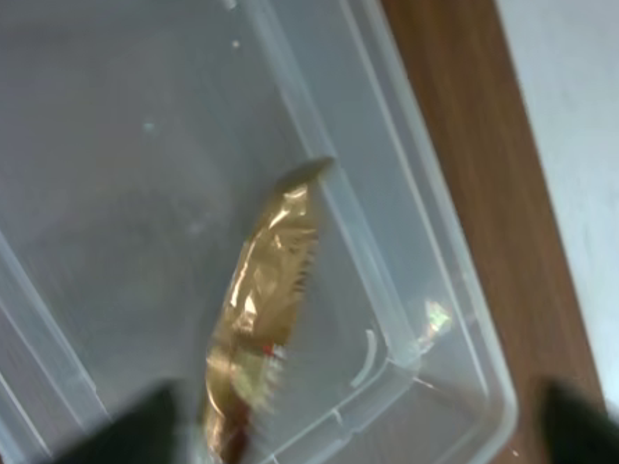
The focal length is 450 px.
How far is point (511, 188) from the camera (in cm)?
37.9
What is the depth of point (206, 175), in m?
0.261
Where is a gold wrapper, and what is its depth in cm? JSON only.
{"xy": [259, 310], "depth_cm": 27.1}
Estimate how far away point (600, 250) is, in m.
0.379
